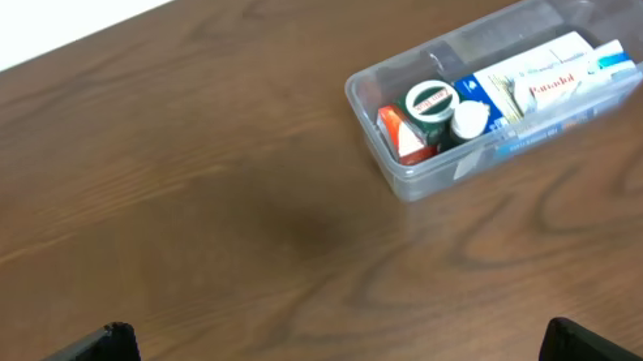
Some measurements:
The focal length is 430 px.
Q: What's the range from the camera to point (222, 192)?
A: ~21.0 inches
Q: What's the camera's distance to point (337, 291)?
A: ~17.9 inches
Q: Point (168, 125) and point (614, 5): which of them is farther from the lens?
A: Point (168, 125)
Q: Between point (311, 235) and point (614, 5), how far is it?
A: ~16.4 inches
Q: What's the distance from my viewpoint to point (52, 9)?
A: ~25.8 inches
